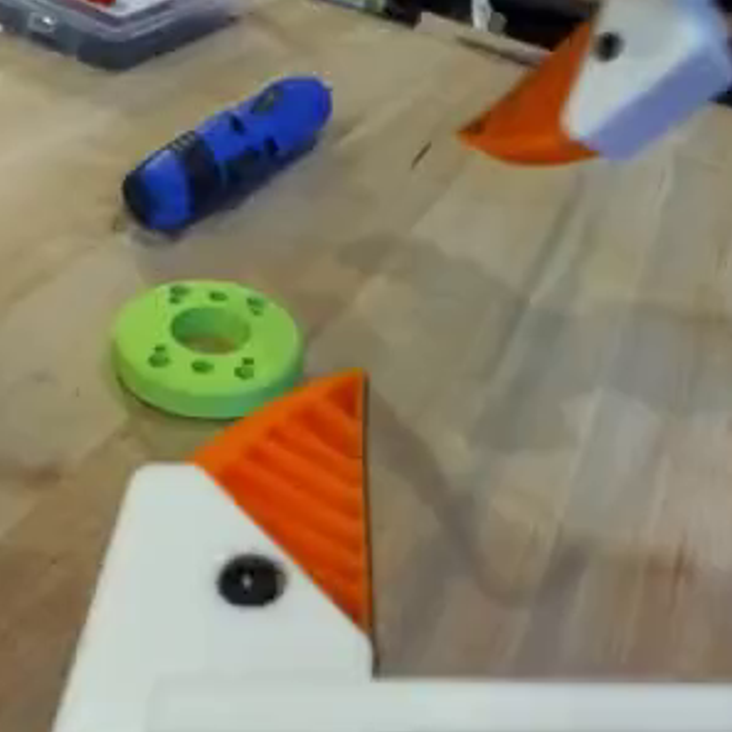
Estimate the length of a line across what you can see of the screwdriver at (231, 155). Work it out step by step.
Physical size: about 4.9 cm
Endpoints: (210, 119), (252, 189)
Size in pixels = sqrt((252 - 210)^2 + (189 - 119)^2) = 82 px
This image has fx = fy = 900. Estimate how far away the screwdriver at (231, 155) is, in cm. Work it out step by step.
Depth = focal length * physical size / size in pixels = 900 * 4.9 / 82 = 53.8 cm
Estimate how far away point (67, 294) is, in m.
0.464
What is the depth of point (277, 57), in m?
0.780
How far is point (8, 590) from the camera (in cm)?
32.1
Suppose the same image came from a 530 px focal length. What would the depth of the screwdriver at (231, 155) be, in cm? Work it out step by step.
Depth = focal length * physical size / size in pixels = 530 * 4.9 / 82 = 31.7 cm
